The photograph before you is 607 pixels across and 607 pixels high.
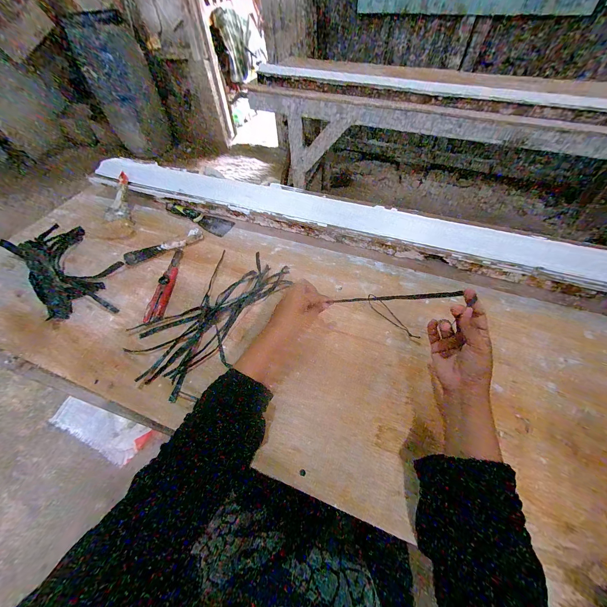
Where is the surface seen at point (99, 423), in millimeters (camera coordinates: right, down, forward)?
(-850, 499, 1085)

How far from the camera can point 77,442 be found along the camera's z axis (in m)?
1.07

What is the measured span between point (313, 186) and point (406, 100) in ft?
3.58

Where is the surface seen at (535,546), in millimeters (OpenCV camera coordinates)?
(268, 280, 300)

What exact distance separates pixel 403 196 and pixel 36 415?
8.846 ft

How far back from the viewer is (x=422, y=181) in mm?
2124

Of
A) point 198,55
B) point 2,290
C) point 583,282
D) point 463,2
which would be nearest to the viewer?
point 583,282

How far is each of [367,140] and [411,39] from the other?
0.57 metres

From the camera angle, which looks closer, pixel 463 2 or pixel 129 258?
pixel 129 258

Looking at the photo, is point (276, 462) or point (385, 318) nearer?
point (276, 462)

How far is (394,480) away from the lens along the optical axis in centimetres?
33.6

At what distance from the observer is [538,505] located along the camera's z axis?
0.32 m

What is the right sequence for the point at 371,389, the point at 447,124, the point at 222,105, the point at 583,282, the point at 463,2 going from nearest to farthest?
the point at 371,389 < the point at 583,282 < the point at 447,124 < the point at 463,2 < the point at 222,105

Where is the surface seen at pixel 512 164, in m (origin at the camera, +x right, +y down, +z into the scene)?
(1.459, -0.972, 1.817)

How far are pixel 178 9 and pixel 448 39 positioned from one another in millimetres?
1832

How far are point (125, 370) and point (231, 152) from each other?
258.7cm

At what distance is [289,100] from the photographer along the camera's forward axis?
1188 millimetres

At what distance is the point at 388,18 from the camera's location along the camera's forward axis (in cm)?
157.0

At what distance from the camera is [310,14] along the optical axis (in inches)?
59.25

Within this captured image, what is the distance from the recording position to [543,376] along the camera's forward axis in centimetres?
41.1

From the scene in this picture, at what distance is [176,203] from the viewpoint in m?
0.66

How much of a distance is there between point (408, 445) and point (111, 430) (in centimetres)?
121.1

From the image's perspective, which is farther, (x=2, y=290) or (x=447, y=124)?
(x=447, y=124)
